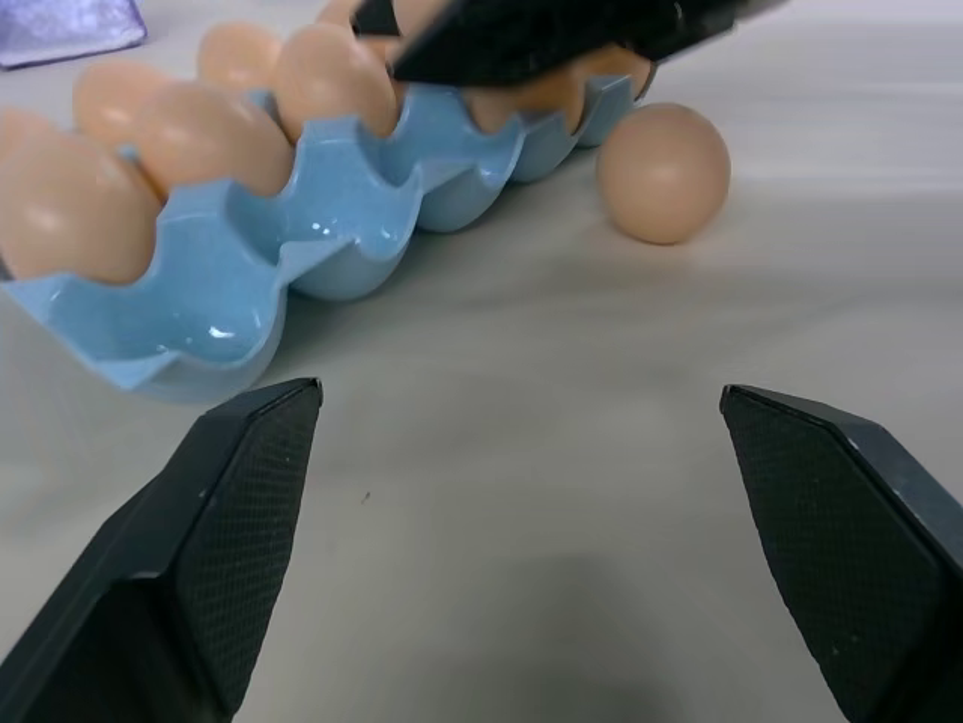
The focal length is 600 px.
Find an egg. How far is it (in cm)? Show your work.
Pixel: (664, 172)
Edges: (613, 222), (710, 126)
Apparent size = √((710 - 613)² + (222 - 126)²) = 136 px
Actual size ≈ 4.2 cm
Distance = focal length × actual size / apparent size = 600 × 4.2 / 136 = 18.5 cm
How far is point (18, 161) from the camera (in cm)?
14.8
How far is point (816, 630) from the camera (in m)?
0.07
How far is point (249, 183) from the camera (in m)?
0.17
